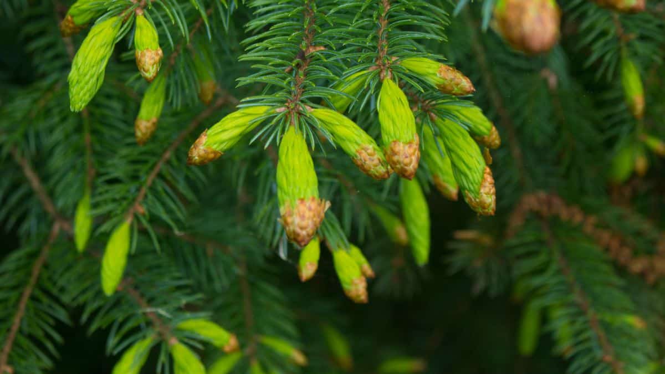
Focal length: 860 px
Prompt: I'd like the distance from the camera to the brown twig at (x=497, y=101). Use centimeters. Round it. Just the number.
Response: 34

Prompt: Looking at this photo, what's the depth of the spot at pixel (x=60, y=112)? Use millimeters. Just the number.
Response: 300

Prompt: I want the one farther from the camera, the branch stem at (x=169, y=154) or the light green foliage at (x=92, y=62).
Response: branch stem

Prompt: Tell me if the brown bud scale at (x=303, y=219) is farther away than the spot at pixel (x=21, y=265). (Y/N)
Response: N

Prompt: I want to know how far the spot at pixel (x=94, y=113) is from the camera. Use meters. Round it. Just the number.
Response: 0.30

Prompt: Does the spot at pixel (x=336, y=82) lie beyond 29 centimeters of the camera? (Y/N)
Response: N

